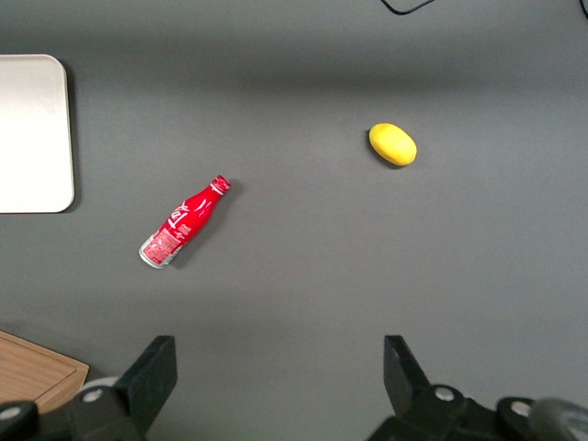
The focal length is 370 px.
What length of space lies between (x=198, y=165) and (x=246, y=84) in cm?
15.0

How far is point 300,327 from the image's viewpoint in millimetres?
619

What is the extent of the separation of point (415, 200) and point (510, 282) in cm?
21.5

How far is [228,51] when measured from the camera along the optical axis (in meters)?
0.569

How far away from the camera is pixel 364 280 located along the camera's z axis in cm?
61.1

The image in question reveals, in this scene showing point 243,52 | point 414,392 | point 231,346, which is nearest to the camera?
point 414,392

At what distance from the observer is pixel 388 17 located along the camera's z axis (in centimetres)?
56.8

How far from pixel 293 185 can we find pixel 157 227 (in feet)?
0.761

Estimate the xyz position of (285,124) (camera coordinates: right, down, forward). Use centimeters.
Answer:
(-2.3, -15.0, 58.3)

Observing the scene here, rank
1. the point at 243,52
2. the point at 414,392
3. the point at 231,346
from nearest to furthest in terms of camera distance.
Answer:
the point at 414,392 → the point at 243,52 → the point at 231,346

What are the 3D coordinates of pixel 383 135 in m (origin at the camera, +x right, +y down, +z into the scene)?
(0.126, -0.124, 0.546)

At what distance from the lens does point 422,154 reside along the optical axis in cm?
59.0

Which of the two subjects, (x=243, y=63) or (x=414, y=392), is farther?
(x=243, y=63)

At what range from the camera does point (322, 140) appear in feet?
1.922

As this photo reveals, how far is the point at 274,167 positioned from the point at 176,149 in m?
0.158

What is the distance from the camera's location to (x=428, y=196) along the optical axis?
1.953 feet

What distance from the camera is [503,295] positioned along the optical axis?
0.619 metres

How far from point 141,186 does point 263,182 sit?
197 mm

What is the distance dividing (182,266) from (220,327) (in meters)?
0.122

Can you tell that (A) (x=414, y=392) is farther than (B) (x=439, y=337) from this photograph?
No

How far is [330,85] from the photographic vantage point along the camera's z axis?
1.900ft

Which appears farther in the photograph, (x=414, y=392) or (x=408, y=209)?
(x=408, y=209)

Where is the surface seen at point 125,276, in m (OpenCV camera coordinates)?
(-0.287, 0.096, 0.604)
